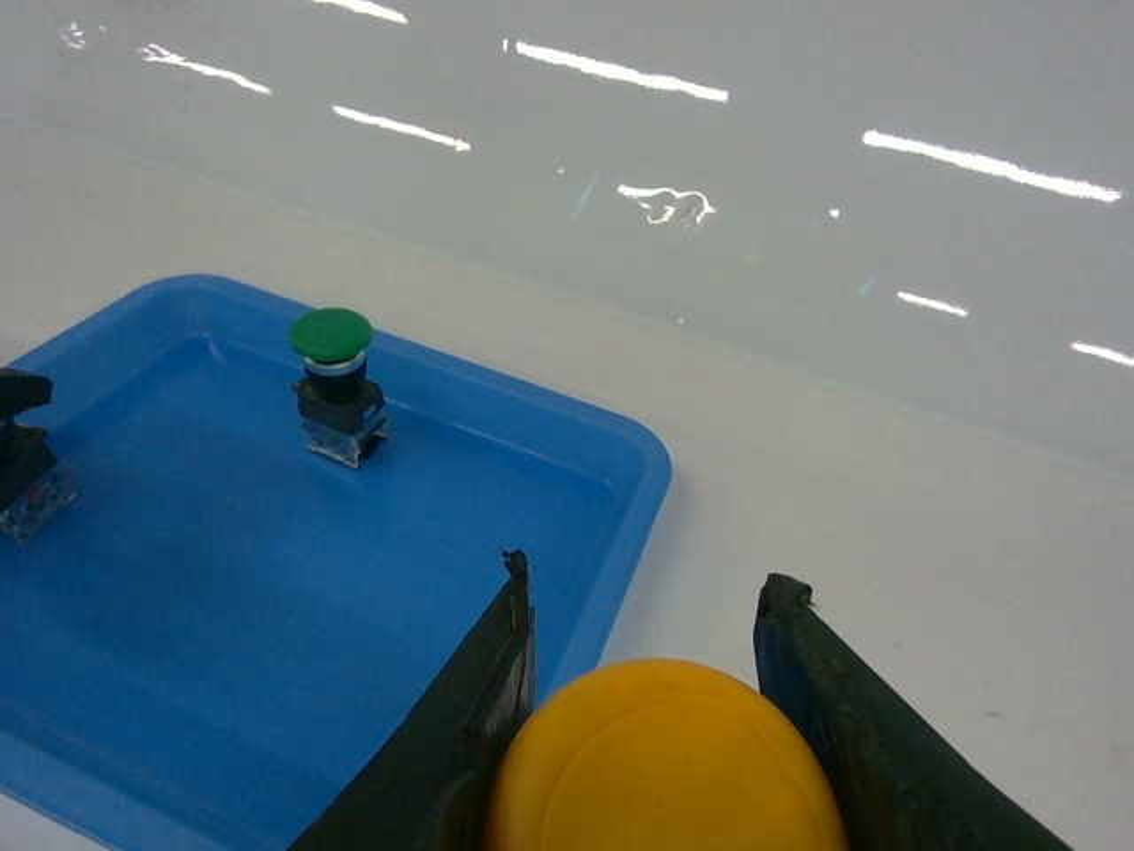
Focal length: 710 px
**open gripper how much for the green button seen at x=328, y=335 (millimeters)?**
36

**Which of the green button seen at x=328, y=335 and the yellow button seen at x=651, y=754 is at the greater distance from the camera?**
green button

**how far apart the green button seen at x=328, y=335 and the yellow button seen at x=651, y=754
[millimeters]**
295

